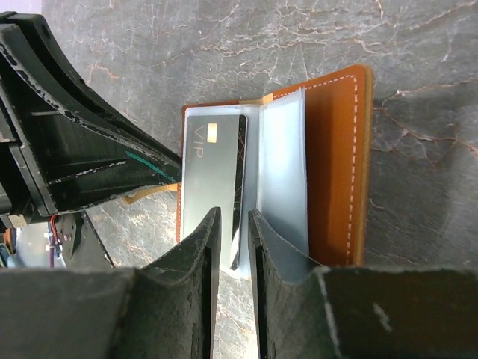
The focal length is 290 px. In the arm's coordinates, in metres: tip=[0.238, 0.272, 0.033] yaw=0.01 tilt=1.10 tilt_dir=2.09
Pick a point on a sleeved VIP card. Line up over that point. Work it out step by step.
Sleeved VIP card: pixel (217, 180)
Spot straight below the gripper: (239, 214)
Offset right in the picture ≈ -0.016 m
Offset up in the picture ≈ 0.018 m
Picture right, in the arm's axes = (cos(yaw), sin(yaw)) = (cos(0.01), sin(0.01)) = (1.000, 0.010)
Picture up, in the arm's axes = (-sin(yaw), cos(yaw)) = (-0.010, 1.000)
Move = offset right × picture right + offset up × picture up = -0.016 × (1.000, 0.010) + 0.018 × (-0.010, 1.000) = (-0.016, 0.018) m
Goal = tip + move = (0.238, 0.272) + (-0.016, 0.018) = (0.222, 0.290) m
Length of the move = √((-0.016)² + 0.018²) = 0.024 m
Lined up before the move (within 0.02 m)? 0.024 ≥ 0.02, so no
